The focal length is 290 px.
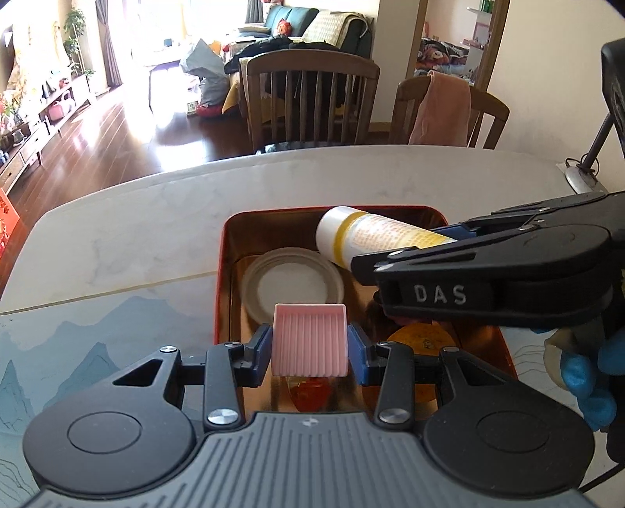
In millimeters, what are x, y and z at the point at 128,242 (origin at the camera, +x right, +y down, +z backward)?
(-194, -19, -271)

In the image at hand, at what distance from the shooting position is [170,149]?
1.819 meters

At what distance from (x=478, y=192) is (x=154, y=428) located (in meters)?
0.440

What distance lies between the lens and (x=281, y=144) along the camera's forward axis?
1006mm

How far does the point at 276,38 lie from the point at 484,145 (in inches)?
64.89

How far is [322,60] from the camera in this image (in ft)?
2.663

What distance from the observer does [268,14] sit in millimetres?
2880

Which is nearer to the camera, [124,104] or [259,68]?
[259,68]

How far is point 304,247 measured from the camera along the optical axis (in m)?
0.249

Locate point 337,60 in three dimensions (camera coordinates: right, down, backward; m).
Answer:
(0.092, -0.665, -0.811)

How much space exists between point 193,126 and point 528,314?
247.6 cm

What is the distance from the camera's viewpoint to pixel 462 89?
27.57 inches

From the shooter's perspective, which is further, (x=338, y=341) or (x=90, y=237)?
(x=90, y=237)

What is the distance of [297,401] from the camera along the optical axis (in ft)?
0.549

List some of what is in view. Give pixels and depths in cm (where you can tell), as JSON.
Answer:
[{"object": "white round lid", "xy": [291, 283], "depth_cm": 20.3}, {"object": "lamp stand", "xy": [586, 172]}, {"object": "red tin box", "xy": [220, 274], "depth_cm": 17.7}, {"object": "pink cloth", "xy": [443, 110], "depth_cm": 74.0}, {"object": "blue landscape mat", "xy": [98, 324], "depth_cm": 20.9}, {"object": "marble table", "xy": [156, 219], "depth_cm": 29.4}]

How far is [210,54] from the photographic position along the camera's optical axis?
1670 millimetres

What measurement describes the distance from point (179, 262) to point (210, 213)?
70mm

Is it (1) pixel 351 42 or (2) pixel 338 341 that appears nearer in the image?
(2) pixel 338 341
